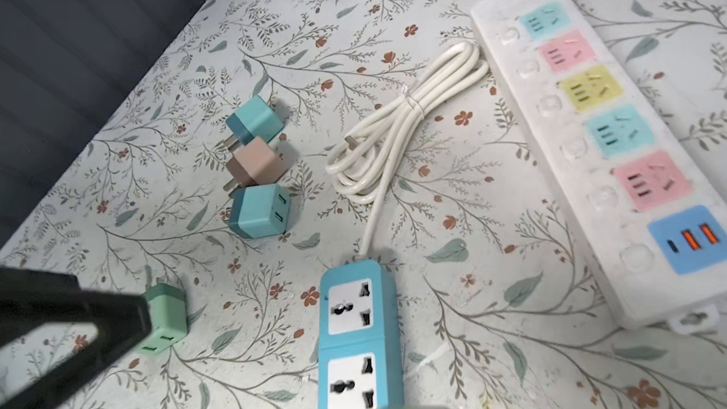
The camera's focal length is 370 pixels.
Question: If the wrist turned the camera away from the white power strip at pixel 619,160, would it be turning right or left?
(A) right
(B) left
Answer: B

Question: Which direction should the blue power strip at pixel 359,340 be nudged, left or right, to bring it sideways toward the white power strip at pixel 619,160 in the picture?
(A) right
(B) left
Answer: A

Question: If the screen darkens row by row starting at the top, which of the white power strip at pixel 619,160 or the blue power strip at pixel 359,340 goes dark first?
(A) the white power strip
(B) the blue power strip
Answer: A

